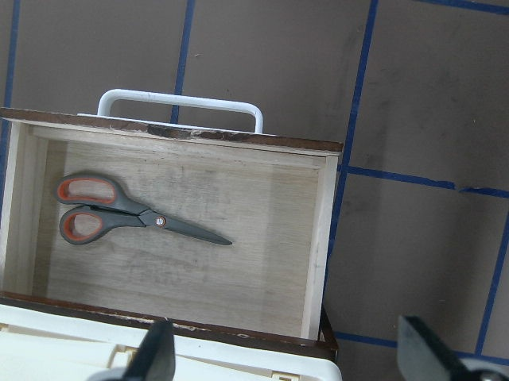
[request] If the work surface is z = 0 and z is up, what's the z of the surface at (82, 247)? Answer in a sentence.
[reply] Its height is 12.6 cm.
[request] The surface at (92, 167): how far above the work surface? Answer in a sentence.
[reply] Its height is 11.6 cm.
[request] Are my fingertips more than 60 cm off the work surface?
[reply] No.
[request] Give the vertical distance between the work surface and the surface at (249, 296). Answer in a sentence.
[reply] Its height is 12.6 cm.
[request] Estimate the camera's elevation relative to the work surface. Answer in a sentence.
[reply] The camera is at 51.4 cm.
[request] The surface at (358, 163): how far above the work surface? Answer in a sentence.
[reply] It's 0.0 cm up.
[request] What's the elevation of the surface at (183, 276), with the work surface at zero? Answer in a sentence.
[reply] Its height is 12.6 cm.
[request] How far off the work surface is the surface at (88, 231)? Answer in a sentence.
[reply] It's 12.5 cm up.
